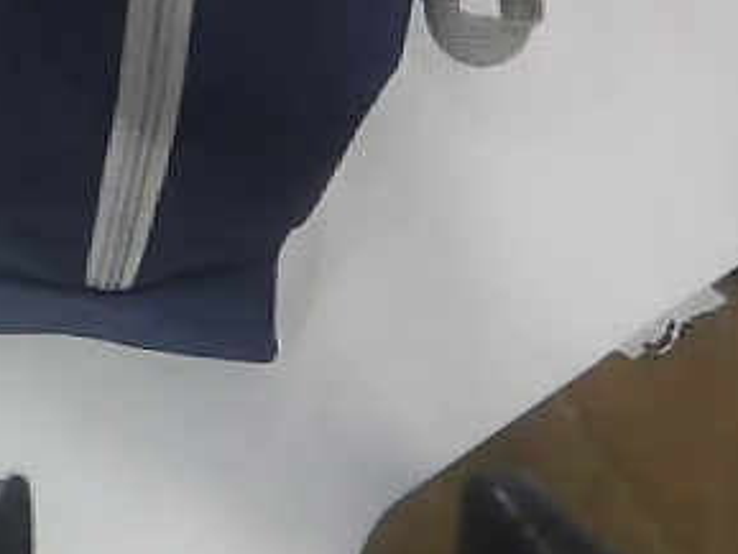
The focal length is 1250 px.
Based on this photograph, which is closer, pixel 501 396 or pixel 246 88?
pixel 246 88

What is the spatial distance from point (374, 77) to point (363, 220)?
203 millimetres

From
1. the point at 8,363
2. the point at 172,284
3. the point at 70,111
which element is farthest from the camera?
the point at 8,363

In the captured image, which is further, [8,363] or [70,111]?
[8,363]

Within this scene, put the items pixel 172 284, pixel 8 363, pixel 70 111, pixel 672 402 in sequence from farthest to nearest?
pixel 672 402, pixel 8 363, pixel 172 284, pixel 70 111

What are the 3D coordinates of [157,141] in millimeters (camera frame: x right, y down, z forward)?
(-51, -33, 298)

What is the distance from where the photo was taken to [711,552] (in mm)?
1325

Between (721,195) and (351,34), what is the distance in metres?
0.284

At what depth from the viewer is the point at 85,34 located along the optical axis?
0.913 ft

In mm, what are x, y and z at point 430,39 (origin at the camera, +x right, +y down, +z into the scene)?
(26, -104, 551)

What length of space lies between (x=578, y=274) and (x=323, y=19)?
253 millimetres

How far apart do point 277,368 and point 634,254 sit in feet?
0.507

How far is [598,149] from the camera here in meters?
0.542

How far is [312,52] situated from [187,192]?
0.051 meters

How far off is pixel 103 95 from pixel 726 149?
0.336 meters

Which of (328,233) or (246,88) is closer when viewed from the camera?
(246,88)

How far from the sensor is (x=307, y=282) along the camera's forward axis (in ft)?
1.655

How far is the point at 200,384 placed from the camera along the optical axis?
1.590ft

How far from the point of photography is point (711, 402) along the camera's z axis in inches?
54.09

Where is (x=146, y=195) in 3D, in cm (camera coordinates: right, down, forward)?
(-5.6, -2.1, 31.5)

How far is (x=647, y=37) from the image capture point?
22.18 inches

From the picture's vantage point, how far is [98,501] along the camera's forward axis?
1.524 ft

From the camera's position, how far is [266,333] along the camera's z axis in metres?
0.451
